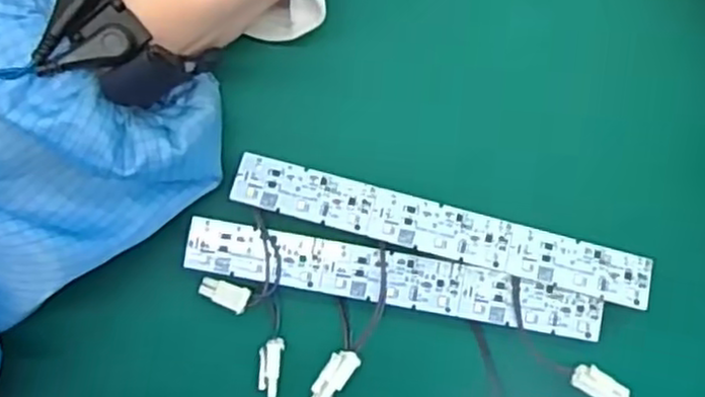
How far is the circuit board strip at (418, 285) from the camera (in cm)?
34.7
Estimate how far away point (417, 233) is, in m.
0.340
